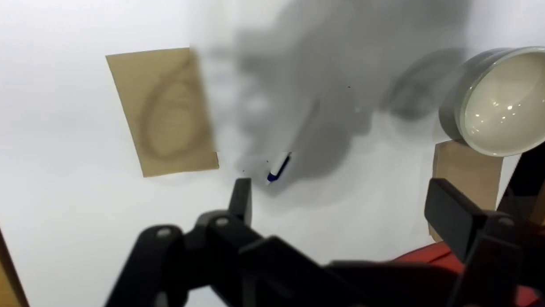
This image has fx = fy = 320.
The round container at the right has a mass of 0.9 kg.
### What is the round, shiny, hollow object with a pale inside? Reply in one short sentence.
It is a bowl or cup.

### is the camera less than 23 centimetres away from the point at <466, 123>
no

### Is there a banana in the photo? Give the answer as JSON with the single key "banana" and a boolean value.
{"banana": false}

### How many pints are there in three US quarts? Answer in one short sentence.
There are six US pints in three US quarts.

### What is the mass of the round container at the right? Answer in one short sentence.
Its mass is 0.9 kg.

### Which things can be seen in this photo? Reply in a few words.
Pen, bowl, brown paper pieces, red object, black gripper

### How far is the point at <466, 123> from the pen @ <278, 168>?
approximately 25.8 centimetres

